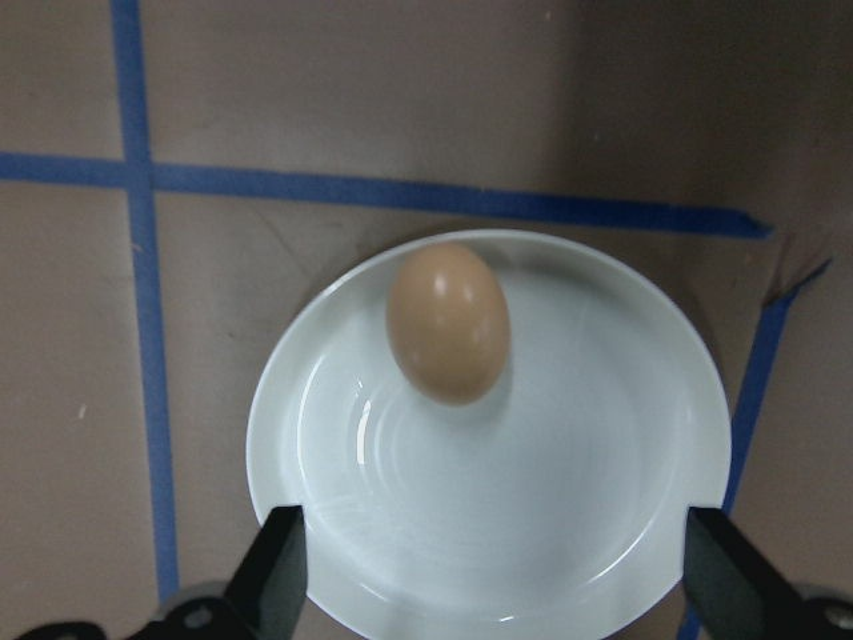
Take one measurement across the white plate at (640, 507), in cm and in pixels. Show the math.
Actual span ≈ 17.9 cm
Edge pixels: (247, 434), (729, 434)
Apparent span = 729 - 247 = 482 px
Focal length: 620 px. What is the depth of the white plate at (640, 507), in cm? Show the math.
Distance = focal length × actual span / apparent span = 620 × 17.9 / 482 = 23.0 cm
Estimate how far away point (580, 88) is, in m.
0.206
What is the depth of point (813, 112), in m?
0.207
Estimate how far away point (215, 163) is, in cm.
21.7
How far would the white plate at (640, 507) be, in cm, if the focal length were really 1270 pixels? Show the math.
Distance = focal length × actual span / apparent span = 1270 × 17.9 / 482 = 47.2 cm
